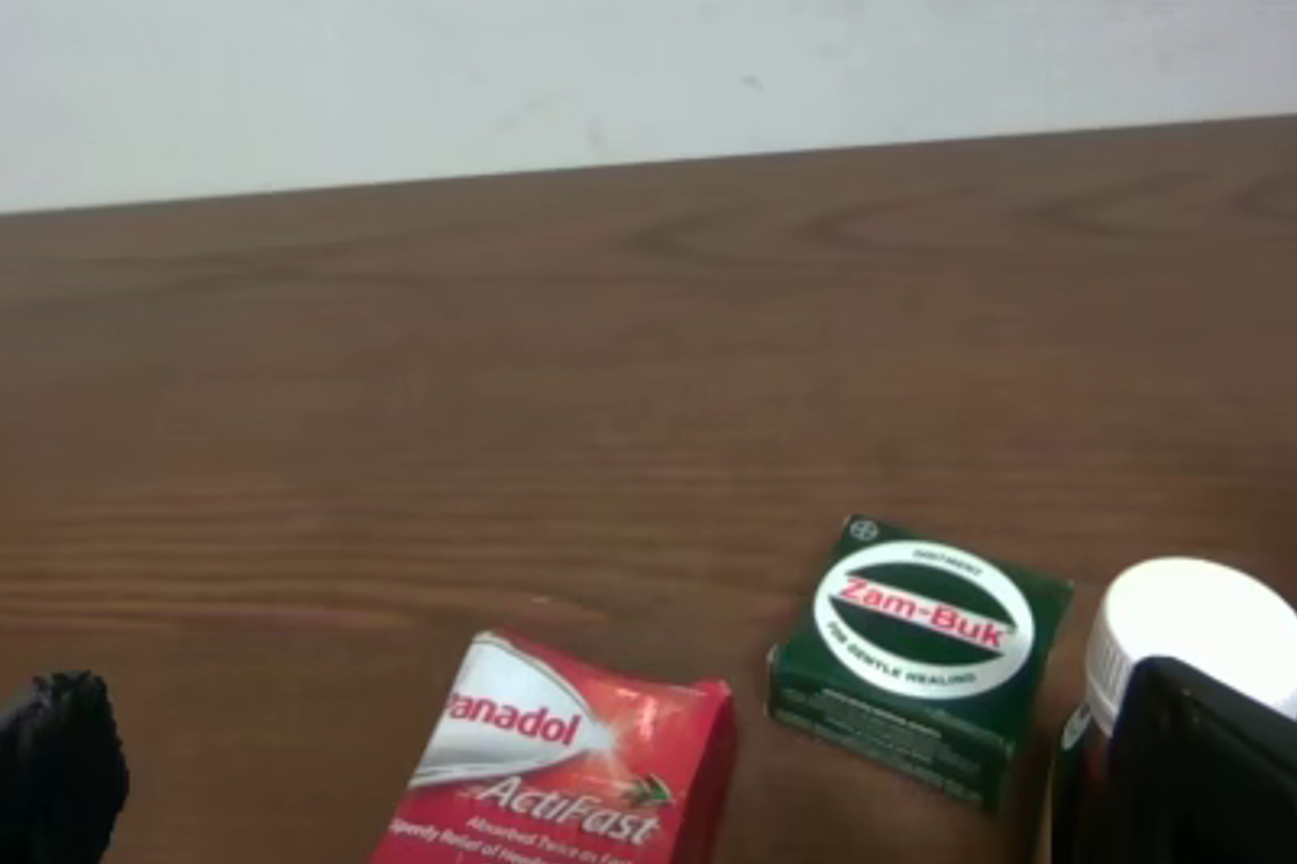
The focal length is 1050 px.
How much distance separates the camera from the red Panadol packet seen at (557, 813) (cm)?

approx. 22.9 centimetres

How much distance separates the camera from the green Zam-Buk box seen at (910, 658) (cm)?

approx. 26.7 centimetres

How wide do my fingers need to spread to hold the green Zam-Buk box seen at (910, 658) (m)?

approx. 0.059 metres

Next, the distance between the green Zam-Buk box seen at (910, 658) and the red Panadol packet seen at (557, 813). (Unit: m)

approx. 0.099 metres

